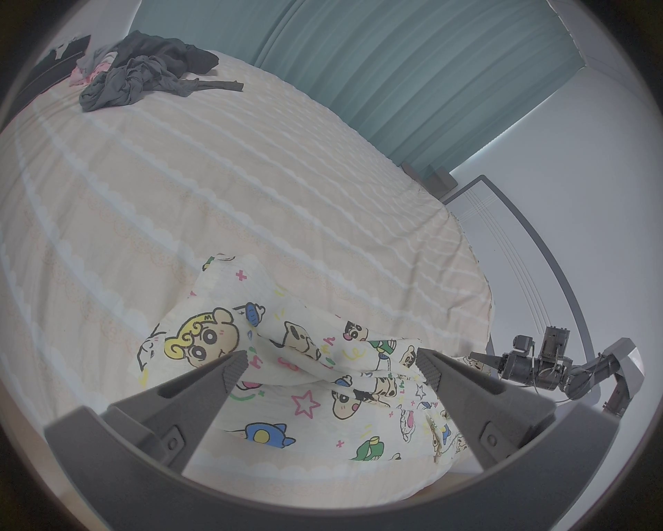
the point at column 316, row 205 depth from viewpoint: 30.3 centimetres
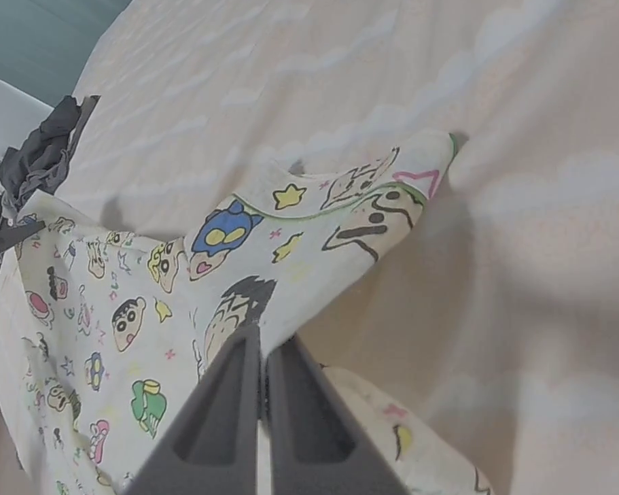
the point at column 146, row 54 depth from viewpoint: 61.4 centimetres
